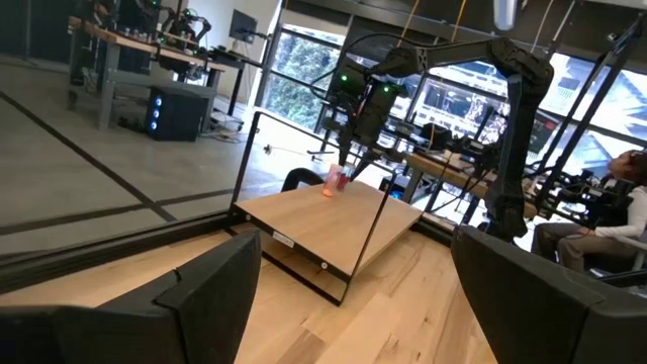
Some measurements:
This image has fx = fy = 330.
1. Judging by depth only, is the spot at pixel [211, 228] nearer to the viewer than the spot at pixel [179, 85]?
yes
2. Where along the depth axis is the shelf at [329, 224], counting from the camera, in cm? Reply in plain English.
I'd estimate 51 cm.
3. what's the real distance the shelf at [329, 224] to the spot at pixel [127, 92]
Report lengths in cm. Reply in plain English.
Best guess: 341 cm.
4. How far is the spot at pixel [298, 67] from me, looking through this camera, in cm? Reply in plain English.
It's 418 cm away.
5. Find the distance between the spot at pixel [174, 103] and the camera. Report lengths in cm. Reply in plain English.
About 286 cm.
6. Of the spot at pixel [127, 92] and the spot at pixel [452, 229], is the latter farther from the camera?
no
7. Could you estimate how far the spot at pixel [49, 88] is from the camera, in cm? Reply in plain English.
The camera is 304 cm from the spot at pixel [49, 88].
